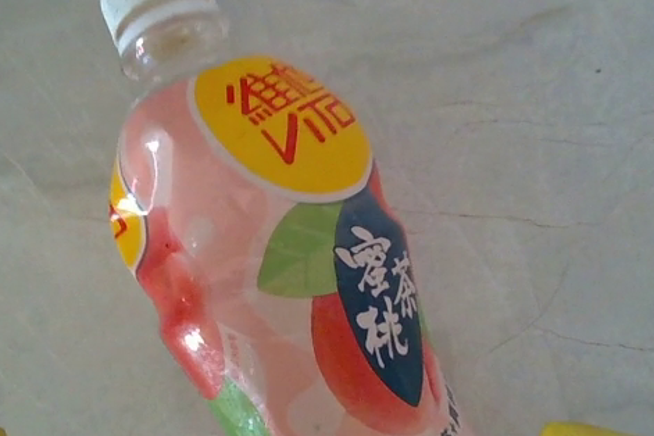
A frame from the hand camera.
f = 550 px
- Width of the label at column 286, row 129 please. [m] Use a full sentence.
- The estimated width of the label at column 286, row 129 is 0.044 metres.
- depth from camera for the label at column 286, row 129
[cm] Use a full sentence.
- Looking through the camera, the label at column 286, row 129 is about 11.7 centimetres away.
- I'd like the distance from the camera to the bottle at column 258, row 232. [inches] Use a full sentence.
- From the lens, the bottle at column 258, row 232 is about 4.5 inches away.
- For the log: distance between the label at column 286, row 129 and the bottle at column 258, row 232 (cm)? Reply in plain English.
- Straight-line distance, the label at column 286, row 129 to the bottle at column 258, row 232: 2.3 centimetres.
